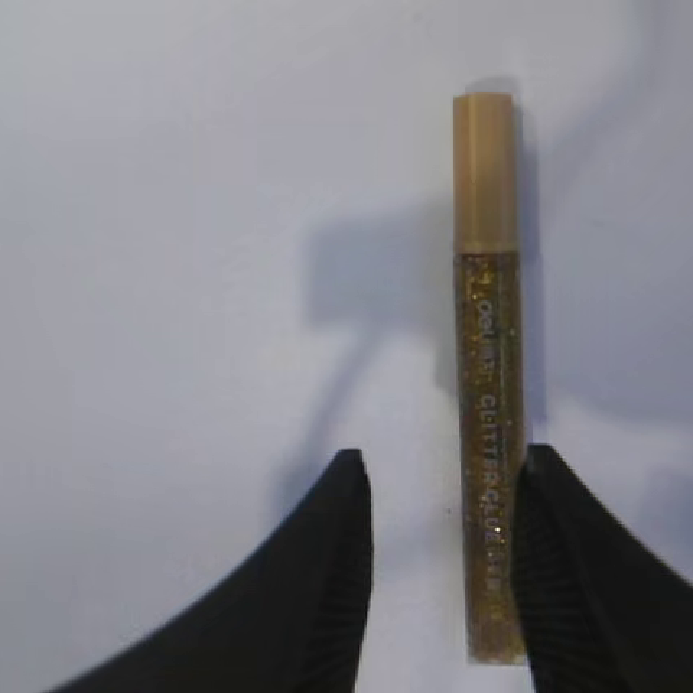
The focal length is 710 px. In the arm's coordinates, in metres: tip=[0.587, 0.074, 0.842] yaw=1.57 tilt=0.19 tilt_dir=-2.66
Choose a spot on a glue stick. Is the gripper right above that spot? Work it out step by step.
Glue stick: at (484, 417)
Where the gripper would land: (449, 388)
Error right in the image: about 0.007 m
Error up in the image: about -0.005 m
Image right, in the arm's axes = (cos(yaw), sin(yaw)) = (cos(1.57), sin(1.57)) = (0.001, 1.000)
Image up, in the arm's axes = (-sin(yaw), cos(yaw)) = (-1.000, 0.001)
Move = error right * image right + error up * image up = 0.007 * (0.001, 1.000) + (-0.005) * (-1.000, 0.001) = (0.005, 0.007) m
New position = tip + move = (0.587, 0.074) + (0.005, 0.007) = (0.592, 0.081) m
Length of the move = sqrt(0.005^2 + 0.007^2) = 0.009 m
Lined up (within 0.02 m)? 0.009 < 0.02, so yes
